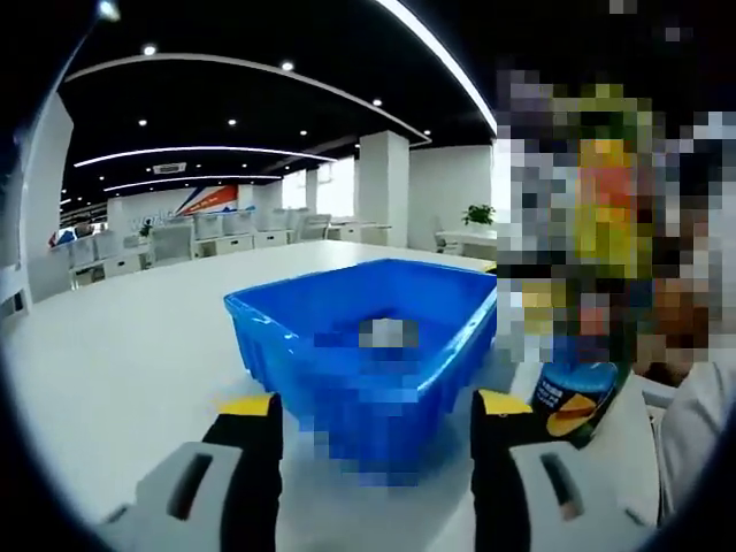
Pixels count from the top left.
1. what is distance of pixel (334,197) to the camera
Give it in m. Return JSON.
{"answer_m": 5.64}
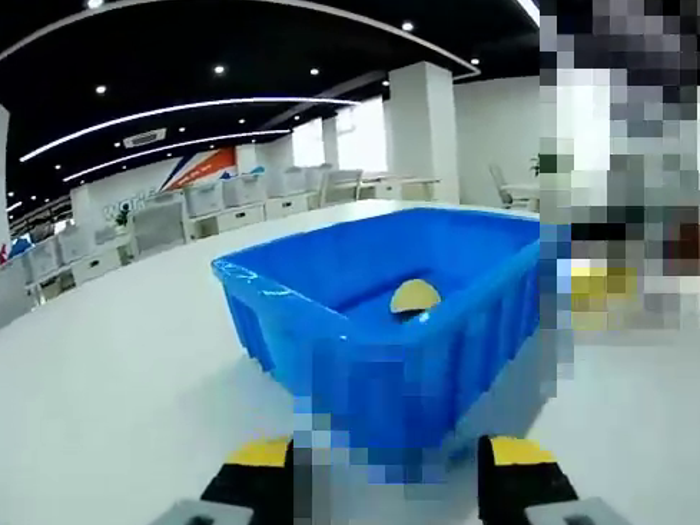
2. what is distance of pixel (350,512) to the camera
Give it in m. Return JSON.
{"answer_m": 0.09}
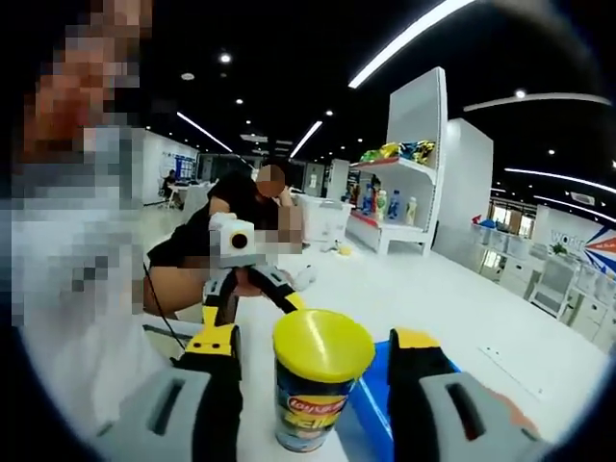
3. what is distance of pixel (433,281) to the camera
Give it in m. Return JSON.
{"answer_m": 0.76}
